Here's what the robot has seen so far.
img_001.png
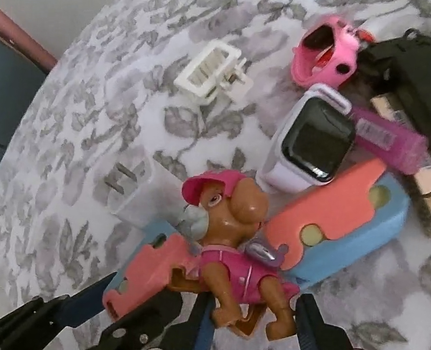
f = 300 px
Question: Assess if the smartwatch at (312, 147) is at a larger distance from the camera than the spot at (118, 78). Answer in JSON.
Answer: {"value": false}

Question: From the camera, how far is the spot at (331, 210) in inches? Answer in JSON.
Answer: {"value_in": 5}

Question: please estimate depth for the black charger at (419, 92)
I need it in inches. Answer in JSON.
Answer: {"value_in": 4}

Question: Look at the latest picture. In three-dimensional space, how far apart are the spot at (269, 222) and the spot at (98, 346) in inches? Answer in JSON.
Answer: {"value_in": 4}

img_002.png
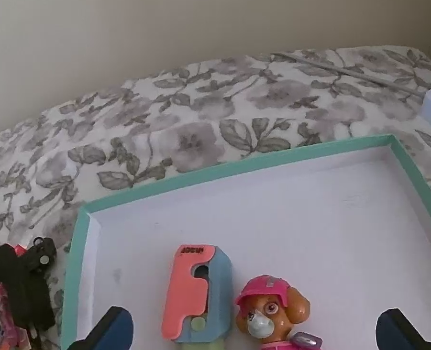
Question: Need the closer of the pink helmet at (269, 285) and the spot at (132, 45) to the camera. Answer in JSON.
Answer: {"value": "pink helmet at (269, 285)"}

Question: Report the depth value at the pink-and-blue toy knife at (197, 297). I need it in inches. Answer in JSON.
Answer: {"value_in": 7}

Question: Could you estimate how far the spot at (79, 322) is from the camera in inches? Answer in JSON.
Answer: {"value_in": 8}

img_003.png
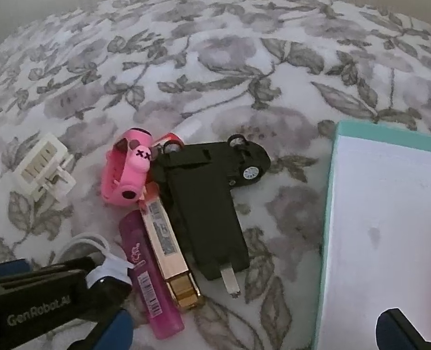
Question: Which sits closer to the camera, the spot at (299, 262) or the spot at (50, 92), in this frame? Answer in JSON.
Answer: {"value": "spot at (299, 262)"}

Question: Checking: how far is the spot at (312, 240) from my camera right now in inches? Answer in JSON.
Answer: {"value_in": 6}

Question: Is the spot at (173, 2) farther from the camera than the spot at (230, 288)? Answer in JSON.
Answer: {"value": true}

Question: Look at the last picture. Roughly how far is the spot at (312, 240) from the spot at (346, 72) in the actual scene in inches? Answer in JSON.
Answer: {"value_in": 6}

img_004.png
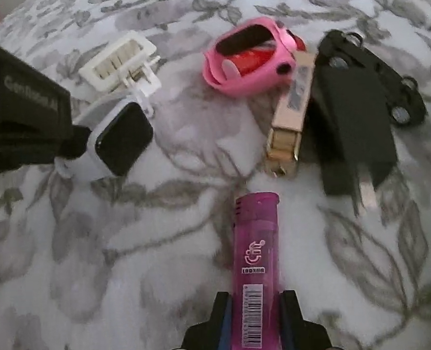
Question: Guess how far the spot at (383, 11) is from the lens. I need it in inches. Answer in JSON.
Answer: {"value_in": 8}

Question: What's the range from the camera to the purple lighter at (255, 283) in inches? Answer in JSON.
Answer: {"value_in": 4}

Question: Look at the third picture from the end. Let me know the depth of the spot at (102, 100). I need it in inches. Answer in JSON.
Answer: {"value_in": 18}

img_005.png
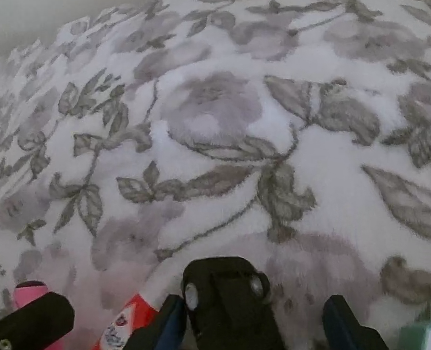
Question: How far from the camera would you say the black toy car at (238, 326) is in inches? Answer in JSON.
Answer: {"value_in": 3}

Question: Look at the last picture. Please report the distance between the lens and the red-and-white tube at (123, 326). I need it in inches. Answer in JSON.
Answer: {"value_in": 4}

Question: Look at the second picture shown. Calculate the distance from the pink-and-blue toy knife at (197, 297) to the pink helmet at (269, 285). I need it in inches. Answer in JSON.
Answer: {"value_in": 2}

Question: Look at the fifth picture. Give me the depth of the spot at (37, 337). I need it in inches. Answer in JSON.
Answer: {"value_in": 3}

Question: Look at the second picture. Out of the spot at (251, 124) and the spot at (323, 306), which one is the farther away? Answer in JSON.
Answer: {"value": "spot at (251, 124)"}

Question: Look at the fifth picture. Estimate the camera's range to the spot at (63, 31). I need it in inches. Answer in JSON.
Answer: {"value_in": 15}

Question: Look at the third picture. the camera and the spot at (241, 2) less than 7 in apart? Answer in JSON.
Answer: {"value": false}

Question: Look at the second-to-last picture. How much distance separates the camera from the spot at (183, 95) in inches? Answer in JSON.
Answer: {"value_in": 7}

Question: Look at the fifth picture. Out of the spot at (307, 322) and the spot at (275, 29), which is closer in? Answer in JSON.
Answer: {"value": "spot at (307, 322)"}

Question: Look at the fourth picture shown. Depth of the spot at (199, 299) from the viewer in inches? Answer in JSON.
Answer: {"value_in": 5}

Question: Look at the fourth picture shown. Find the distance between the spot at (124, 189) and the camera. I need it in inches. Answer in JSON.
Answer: {"value_in": 6}

